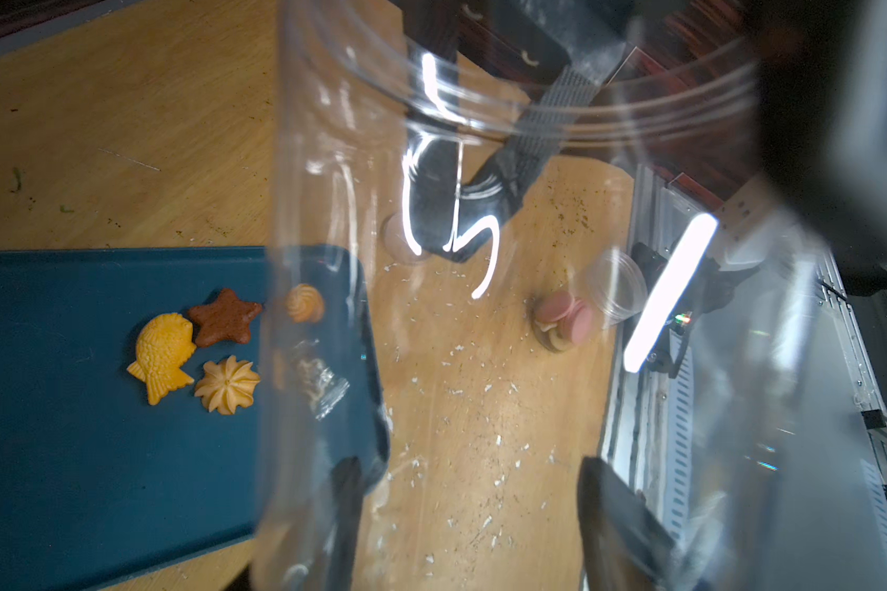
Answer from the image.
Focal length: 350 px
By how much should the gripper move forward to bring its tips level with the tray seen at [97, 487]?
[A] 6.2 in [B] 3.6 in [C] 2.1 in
[B]
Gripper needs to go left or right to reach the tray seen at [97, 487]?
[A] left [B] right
[A]
